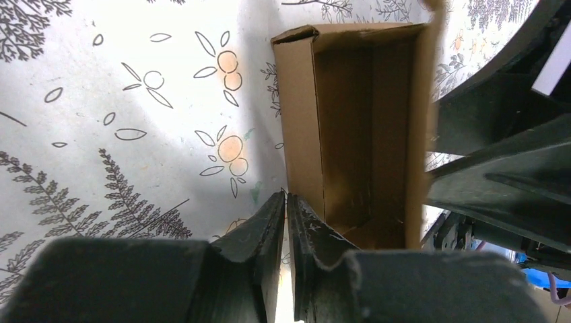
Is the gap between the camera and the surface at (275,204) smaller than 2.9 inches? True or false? false
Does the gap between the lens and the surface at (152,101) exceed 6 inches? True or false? false
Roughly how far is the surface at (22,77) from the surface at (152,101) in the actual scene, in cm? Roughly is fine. 3
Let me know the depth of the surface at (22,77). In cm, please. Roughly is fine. 8
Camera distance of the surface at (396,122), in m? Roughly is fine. 0.18
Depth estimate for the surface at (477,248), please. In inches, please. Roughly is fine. 17
